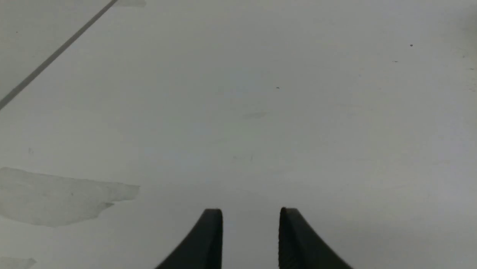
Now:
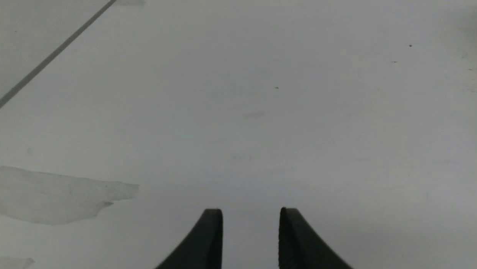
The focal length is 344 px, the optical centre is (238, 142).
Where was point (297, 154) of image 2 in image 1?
[297, 155]
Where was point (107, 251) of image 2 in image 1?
[108, 251]
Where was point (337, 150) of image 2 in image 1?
[337, 151]
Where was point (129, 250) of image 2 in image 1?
[129, 251]
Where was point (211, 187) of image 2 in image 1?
[211, 187]
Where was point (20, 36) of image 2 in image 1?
[21, 37]
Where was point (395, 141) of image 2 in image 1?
[395, 141]
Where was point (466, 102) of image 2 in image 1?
[466, 101]
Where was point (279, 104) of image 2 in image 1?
[279, 105]
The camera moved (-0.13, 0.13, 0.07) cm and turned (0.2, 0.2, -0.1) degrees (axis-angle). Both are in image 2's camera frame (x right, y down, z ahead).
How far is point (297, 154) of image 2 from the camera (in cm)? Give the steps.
Same point in image 1: (297, 155)
Lens distortion: small
Without the rotation = (297, 155) rotated by (-0.2, -0.2, 0.1) degrees = (296, 156)
Disparity in y = 156 − 154 = 2 px, too small to triangulate
Depth by eye ≈ 29.3 cm
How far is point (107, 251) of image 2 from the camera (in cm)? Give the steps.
Same point in image 1: (108, 251)
Lens distortion: small
Without the rotation = (108, 251) rotated by (-0.2, -0.2, 0.1) degrees = (106, 252)
Disparity in x = 106 − 107 = -1 px, too small to triangulate
Depth by eye ≈ 23.2 cm
